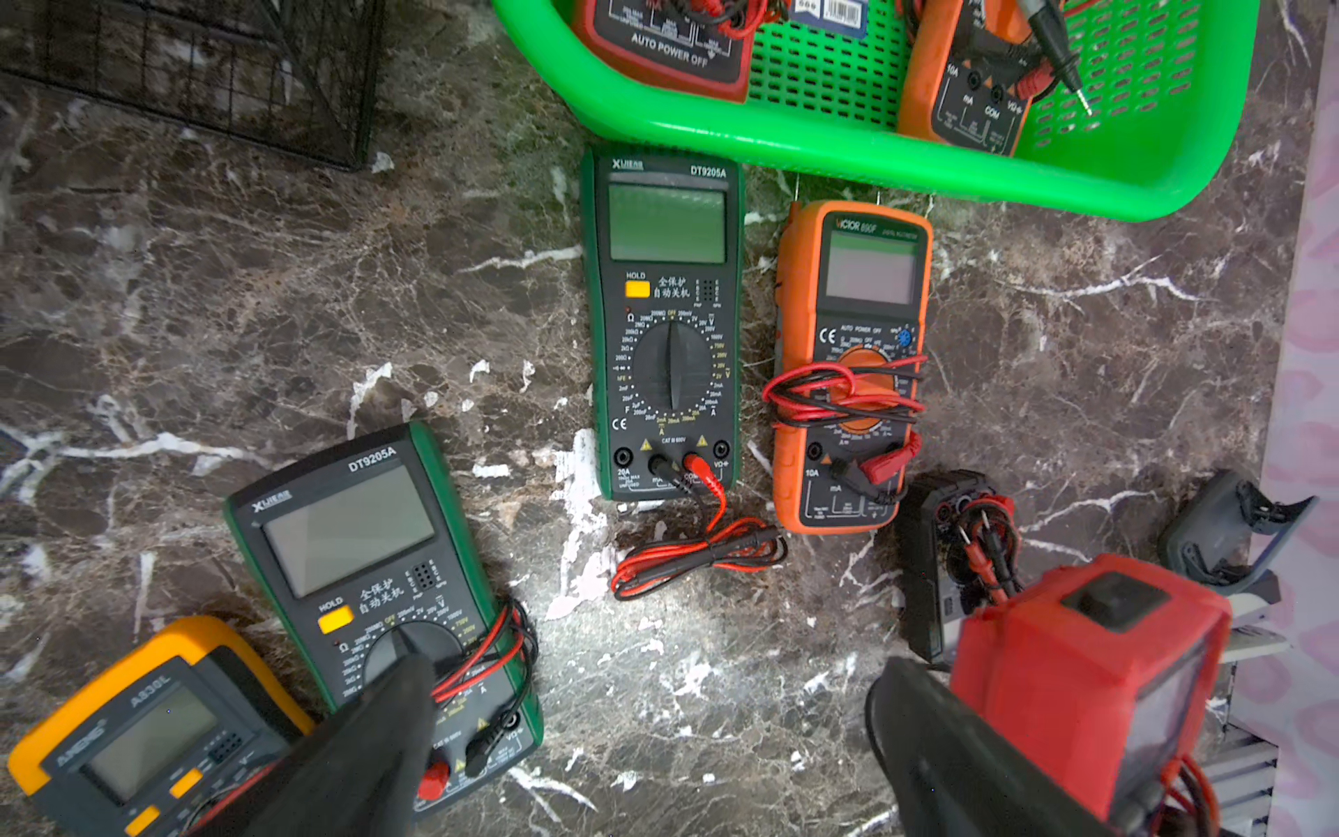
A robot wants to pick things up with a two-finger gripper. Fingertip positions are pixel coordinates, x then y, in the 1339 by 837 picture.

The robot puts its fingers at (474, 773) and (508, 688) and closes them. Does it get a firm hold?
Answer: No

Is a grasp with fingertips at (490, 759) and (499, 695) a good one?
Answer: No

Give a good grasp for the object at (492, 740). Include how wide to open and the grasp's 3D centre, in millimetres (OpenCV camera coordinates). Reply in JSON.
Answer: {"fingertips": [[465, 714], [517, 746]], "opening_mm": 30, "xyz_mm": [-78, 142, 228]}

